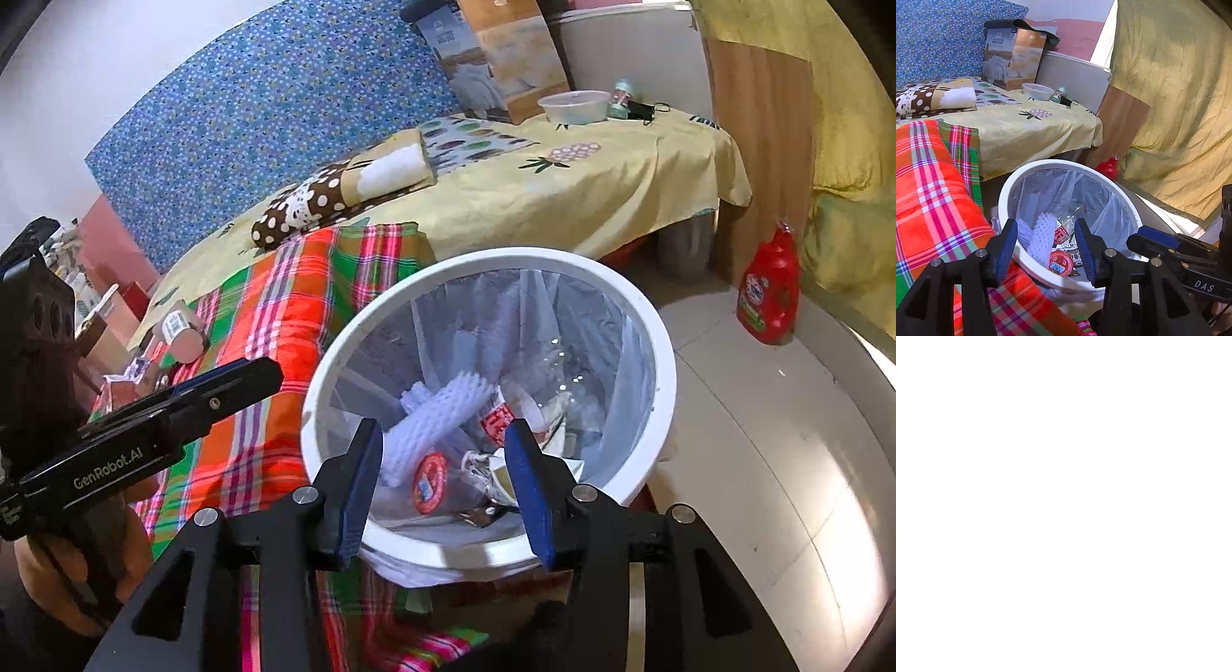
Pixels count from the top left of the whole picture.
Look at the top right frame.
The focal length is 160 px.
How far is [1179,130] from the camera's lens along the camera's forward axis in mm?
801

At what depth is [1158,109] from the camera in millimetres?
831

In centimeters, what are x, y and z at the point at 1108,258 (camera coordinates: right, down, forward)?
(2.4, 4.6, 7.1)

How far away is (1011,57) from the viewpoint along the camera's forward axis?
2.793 feet

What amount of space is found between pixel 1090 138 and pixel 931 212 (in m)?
0.875

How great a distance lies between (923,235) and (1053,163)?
0.248 m

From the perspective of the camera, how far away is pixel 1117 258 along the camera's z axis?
0.231 ft

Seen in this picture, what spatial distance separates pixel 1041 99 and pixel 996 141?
25.12 inches

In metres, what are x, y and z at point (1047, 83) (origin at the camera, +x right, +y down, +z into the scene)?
(-0.121, -0.711, 1.190)

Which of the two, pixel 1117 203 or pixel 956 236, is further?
pixel 1117 203

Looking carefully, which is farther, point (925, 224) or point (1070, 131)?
point (1070, 131)

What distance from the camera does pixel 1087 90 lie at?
40.07 inches

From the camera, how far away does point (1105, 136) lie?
1047 mm

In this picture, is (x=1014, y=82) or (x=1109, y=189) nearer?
(x=1109, y=189)

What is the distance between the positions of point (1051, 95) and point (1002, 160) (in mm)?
708

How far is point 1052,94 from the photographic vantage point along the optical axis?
105.3 cm

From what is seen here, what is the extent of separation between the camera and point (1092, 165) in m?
1.169
